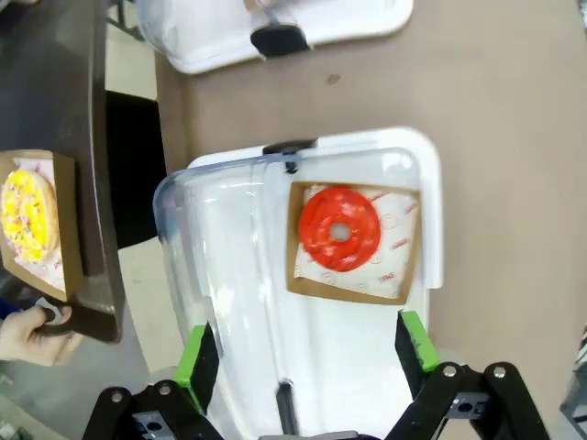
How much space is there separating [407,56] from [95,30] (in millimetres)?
319

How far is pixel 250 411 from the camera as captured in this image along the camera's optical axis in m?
0.480

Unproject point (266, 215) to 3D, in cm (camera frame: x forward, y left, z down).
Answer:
(40.0, 3.2, -0.9)

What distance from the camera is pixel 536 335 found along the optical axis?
0.350 m

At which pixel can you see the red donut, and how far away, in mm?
(339,227), 356 mm

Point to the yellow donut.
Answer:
[28, 215]

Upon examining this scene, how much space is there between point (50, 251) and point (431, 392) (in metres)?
0.308

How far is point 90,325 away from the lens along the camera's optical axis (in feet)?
0.890

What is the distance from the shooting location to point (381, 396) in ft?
1.367

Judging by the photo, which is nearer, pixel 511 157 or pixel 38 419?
pixel 511 157

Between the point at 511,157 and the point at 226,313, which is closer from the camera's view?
the point at 511,157

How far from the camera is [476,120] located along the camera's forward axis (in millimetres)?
322

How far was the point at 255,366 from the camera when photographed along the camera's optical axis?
45.5 centimetres

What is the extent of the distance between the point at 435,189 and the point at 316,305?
0.665 ft

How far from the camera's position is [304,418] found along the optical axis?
456 mm

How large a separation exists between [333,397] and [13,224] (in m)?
0.462

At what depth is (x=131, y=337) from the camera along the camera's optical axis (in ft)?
5.737

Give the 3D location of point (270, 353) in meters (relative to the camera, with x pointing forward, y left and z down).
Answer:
(0.443, 0.032, 0.183)

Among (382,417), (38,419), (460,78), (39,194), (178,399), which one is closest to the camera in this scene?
(178,399)
